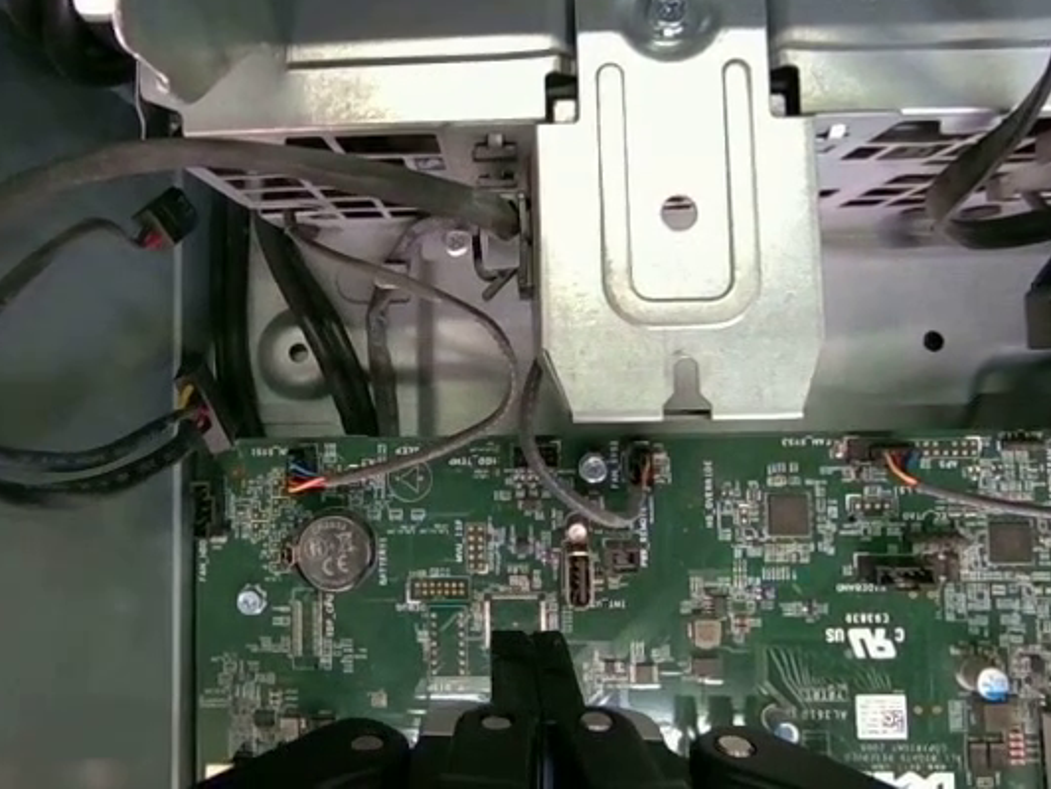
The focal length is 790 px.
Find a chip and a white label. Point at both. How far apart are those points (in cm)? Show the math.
Chip: at (789, 513), depth ≈ 20.9 cm
White label: at (882, 714), depth ≈ 20.5 cm
Offset across the image ≈ 5.8 cm
Depth offset = 20.9 − 20.5 = 0.4 cm
Distance = √(offset across the image² + depth offset²) = √(5.8² + 0.4²) = 5.8 cm
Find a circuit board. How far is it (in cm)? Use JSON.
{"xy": [793, 596], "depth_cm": 20.8}
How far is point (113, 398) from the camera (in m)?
0.176
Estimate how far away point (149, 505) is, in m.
0.195
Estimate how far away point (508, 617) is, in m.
0.212
